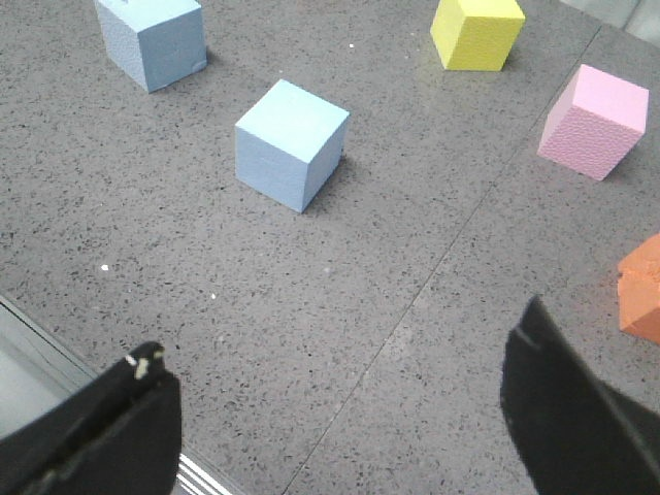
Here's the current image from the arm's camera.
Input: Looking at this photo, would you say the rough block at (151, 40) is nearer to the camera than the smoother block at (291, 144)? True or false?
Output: False
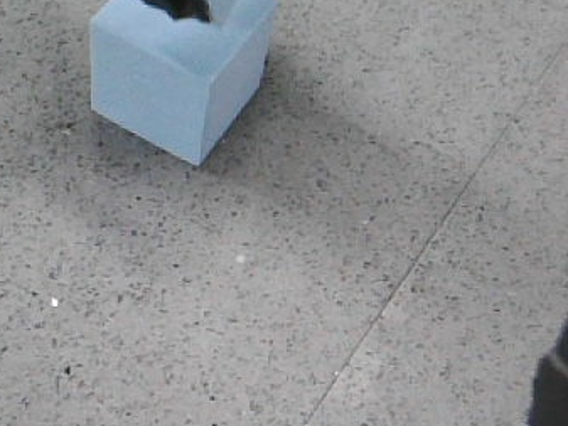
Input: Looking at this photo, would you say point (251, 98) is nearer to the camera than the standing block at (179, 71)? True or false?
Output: False
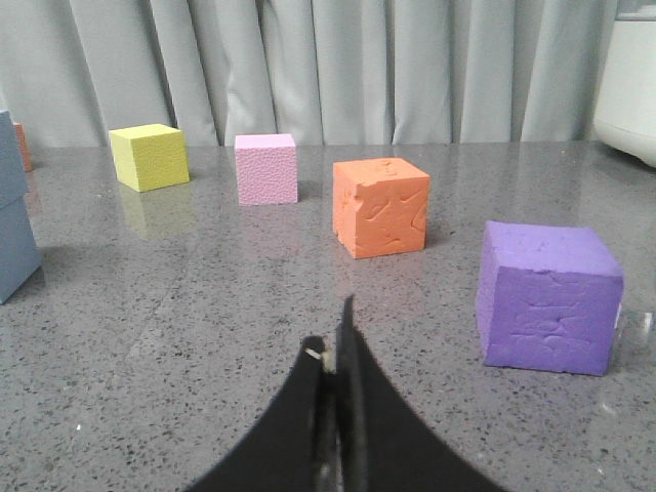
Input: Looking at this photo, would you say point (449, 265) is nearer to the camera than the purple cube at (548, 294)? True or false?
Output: False
